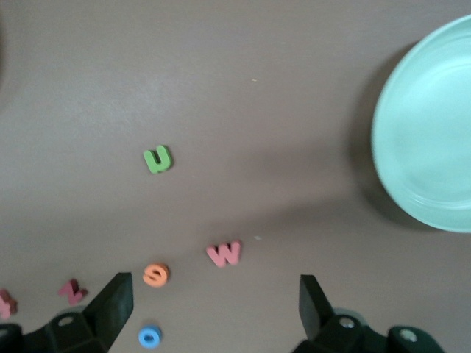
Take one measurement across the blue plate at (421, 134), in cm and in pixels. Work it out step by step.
Physical size ≈ 16.8 cm
Opposite edges: (421, 40), (421, 220)
Size in the image = 220 − 40 = 180 px
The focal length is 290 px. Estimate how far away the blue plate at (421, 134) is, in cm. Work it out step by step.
Distance from the camera = focal length × physical size / size in the image = 290 × 16.8 / 180 = 27.1 cm
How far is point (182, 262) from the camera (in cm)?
31.9
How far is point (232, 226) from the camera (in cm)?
30.9
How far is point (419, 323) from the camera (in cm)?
32.9
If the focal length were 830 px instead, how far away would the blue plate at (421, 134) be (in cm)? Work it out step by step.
Distance from the camera = focal length × physical size / size in the image = 830 × 16.8 / 180 = 77.5 cm
